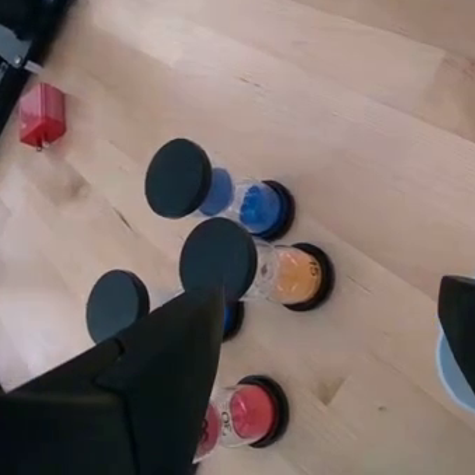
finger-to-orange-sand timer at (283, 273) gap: 0.162 m
